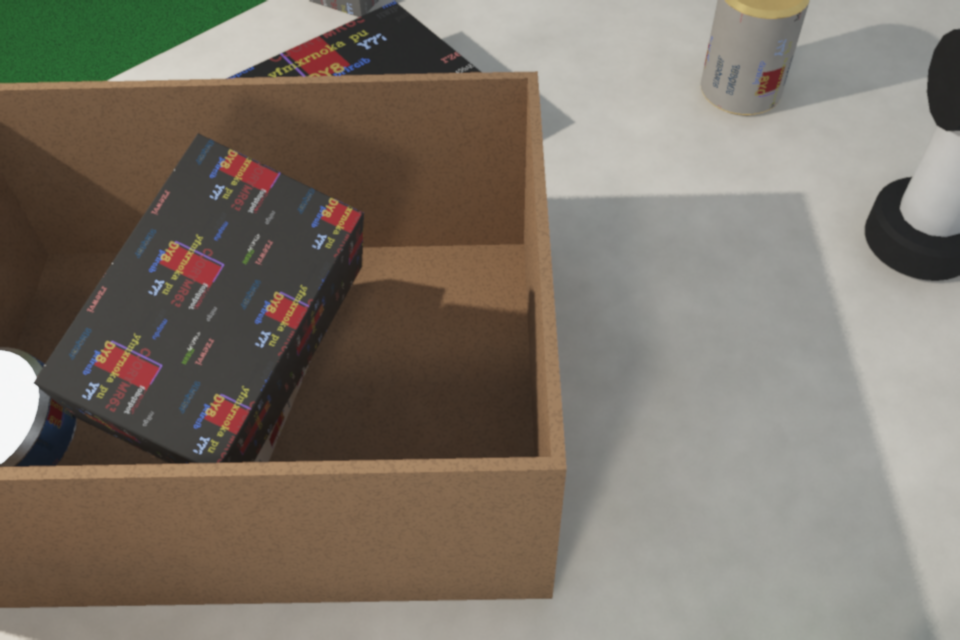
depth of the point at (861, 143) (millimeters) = 837
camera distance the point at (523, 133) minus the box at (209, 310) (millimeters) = 172
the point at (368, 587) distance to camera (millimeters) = 579
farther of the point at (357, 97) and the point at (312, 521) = point at (357, 97)
